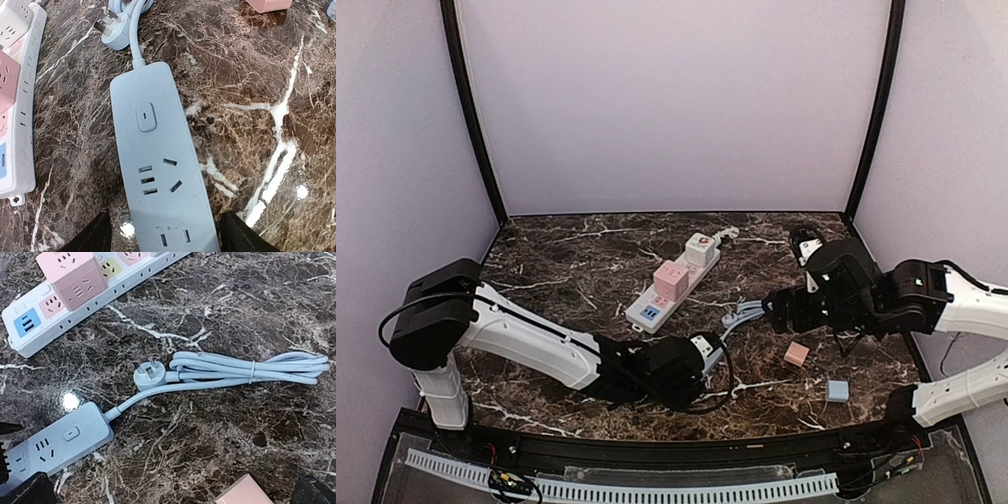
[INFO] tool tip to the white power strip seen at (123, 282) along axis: 11.6 inches.
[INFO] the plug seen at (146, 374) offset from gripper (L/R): 1.2 inches to the left.
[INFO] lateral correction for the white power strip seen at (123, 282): Left.
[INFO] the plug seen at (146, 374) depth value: 11.8 inches.
